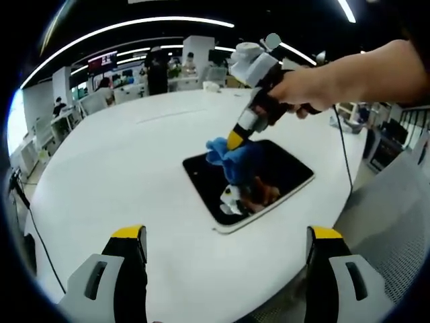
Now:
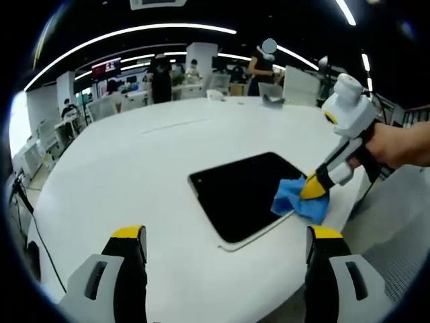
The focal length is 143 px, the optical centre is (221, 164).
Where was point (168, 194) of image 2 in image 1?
[164, 179]
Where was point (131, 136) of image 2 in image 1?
[127, 126]
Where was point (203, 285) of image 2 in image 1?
[198, 270]
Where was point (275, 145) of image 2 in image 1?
[271, 133]
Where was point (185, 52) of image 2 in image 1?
[182, 45]
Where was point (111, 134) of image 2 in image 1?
[108, 125]
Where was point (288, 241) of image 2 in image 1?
[284, 226]
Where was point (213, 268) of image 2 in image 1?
[208, 252]
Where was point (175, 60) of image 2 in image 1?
[171, 54]
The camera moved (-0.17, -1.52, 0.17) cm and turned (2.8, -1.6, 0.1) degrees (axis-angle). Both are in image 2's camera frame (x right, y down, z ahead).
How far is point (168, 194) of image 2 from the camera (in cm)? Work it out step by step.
Same point in image 1: (164, 179)
Lens distortion: too large to triangulate
Depth by eye ≈ 23.3 cm
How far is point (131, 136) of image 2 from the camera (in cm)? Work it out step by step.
Same point in image 1: (127, 126)
Lens distortion: too large to triangulate
Depth by eye ≈ 44.7 cm
